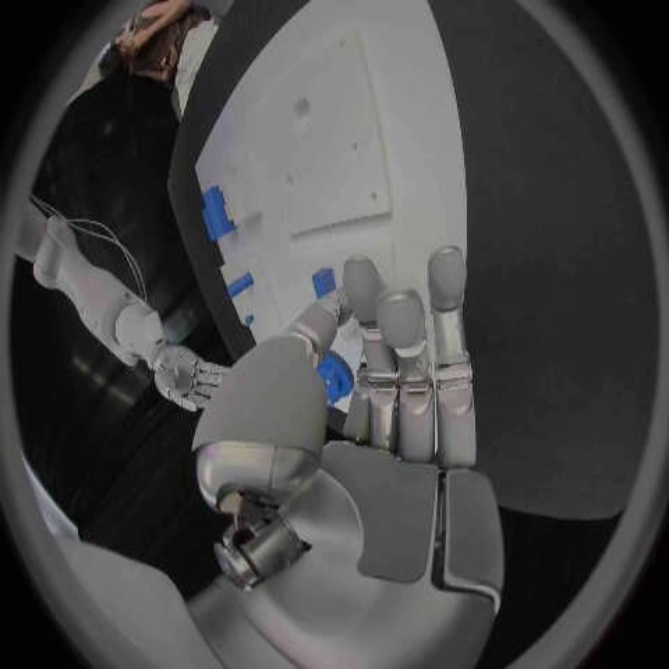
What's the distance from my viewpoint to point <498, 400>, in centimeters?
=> 14.1 cm.
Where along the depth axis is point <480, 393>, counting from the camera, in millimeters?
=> 153 mm.
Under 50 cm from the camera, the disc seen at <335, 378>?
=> Yes.
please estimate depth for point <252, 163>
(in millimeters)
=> 164 mm.
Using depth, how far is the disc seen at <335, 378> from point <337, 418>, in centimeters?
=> 14.1 cm.
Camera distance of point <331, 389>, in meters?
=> 0.255 m.
